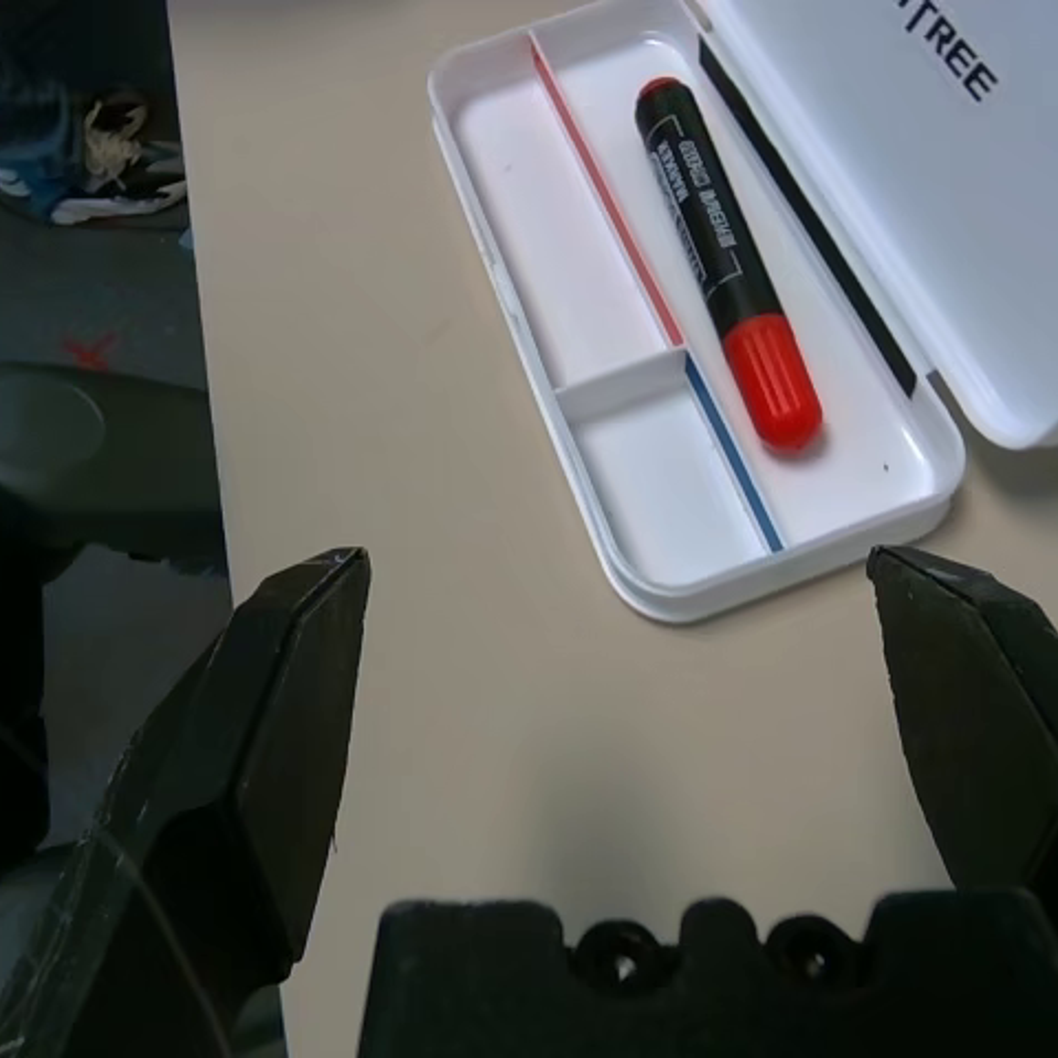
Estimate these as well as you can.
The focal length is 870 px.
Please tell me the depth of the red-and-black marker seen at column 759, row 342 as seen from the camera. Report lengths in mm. 216 millimetres
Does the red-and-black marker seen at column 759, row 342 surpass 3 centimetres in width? no
